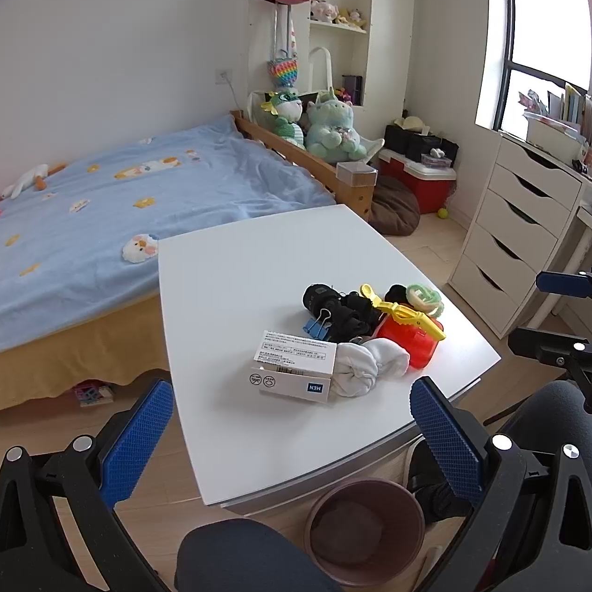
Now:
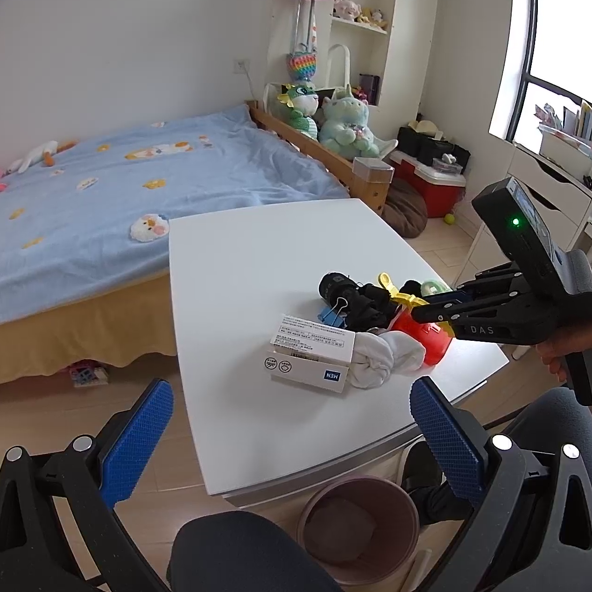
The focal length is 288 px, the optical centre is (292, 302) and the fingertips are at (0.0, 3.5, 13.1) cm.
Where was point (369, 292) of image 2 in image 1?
[351, 303]
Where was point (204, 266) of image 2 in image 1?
[192, 286]
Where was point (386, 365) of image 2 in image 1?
[370, 374]
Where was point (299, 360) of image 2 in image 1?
[282, 374]
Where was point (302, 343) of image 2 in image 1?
[284, 358]
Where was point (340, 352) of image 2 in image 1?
[321, 364]
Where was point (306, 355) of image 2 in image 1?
[289, 369]
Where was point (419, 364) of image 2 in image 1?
[405, 370]
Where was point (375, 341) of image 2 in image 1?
[357, 351]
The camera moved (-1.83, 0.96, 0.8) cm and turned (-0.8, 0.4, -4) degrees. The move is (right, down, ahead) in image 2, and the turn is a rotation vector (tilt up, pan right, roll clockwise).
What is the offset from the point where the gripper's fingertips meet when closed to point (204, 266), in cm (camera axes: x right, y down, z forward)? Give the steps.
Same point in image 1: (192, 286)
Lens distortion: too large to triangulate
Depth ≈ 33.9 cm
Right of the camera ≈ -10.8 cm
Down from the camera ≈ -4.4 cm
Offset = (right, down, depth) − fingertips = (-10.8, -4.4, 33.9) − (0.0, 3.5, 13.1) = (-10.8, -7.9, 20.8) cm
Between the fingers? no
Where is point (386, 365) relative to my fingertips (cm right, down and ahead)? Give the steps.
Same point in image 1: (370, 374)
Lens distortion: too large to triangulate
Depth ≈ 23.3 cm
Right of the camera ≈ 8.0 cm
Down from the camera ≈ 5.4 cm
Offset = (right, down, depth) − fingertips = (8.0, 5.4, 23.3) − (0.0, 3.5, 13.1) = (8.0, 1.9, 10.2) cm
Between the fingers? no
